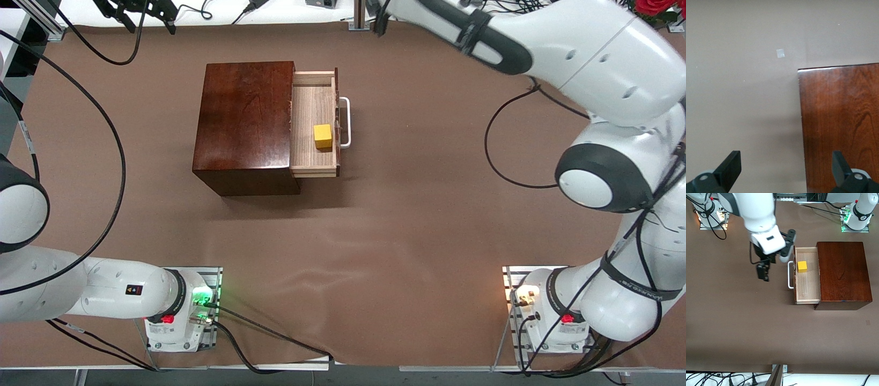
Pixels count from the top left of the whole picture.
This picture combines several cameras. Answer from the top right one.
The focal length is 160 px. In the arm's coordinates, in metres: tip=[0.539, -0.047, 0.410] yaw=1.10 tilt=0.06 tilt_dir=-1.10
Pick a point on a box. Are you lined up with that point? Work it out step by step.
Box: at (853, 120)
Going straight down, the gripper lands at: (796, 99)
Offset right in the image ~ 0.142 m
Offset up in the image ~ -0.022 m
Image right, in the arm's axes = (cos(yaw), sin(yaw)) = (cos(1.10), sin(1.10)) = (0.454, 0.891)
Image up, in the arm's axes = (-sin(yaw), cos(yaw)) = (-0.891, 0.454)
Move = offset right * image right + offset up * image up = 0.142 * (0.454, 0.891) + (-0.022) * (-0.891, 0.454) = (0.084, 0.117) m
Goal = tip + move = (0.539, -0.047) + (0.084, 0.117) = (0.623, 0.070) m
Distance to move = sqrt(0.084**2 + 0.117**2) = 0.144 m
Lined up (within 0.02 m)? 0.144 >= 0.02, so no
